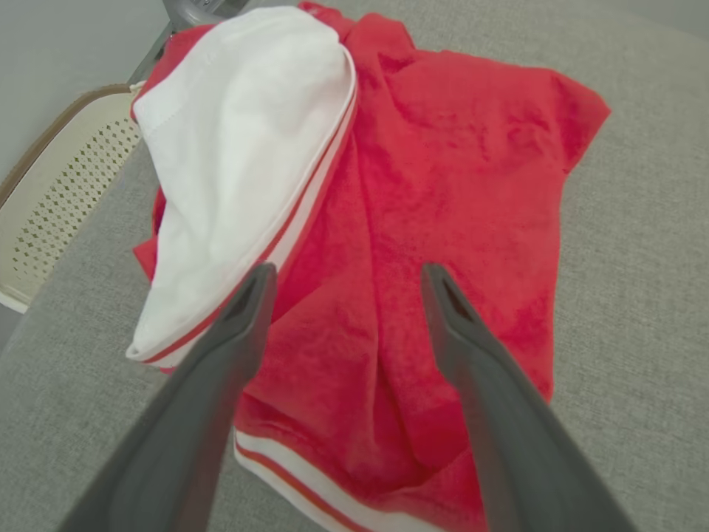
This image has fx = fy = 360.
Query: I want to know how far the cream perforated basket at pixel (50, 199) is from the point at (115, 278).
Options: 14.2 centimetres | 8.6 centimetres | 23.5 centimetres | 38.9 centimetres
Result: 38.9 centimetres
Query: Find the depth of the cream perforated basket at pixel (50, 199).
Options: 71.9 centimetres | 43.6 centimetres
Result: 43.6 centimetres
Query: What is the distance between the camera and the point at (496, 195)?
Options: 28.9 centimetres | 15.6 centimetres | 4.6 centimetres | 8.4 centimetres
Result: 15.6 centimetres
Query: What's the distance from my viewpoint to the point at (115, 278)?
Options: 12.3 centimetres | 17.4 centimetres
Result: 17.4 centimetres
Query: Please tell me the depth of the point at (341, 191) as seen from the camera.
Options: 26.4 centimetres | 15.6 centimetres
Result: 15.6 centimetres
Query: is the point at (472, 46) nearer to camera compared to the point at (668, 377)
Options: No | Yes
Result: No
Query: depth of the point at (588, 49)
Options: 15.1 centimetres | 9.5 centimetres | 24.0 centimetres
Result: 24.0 centimetres
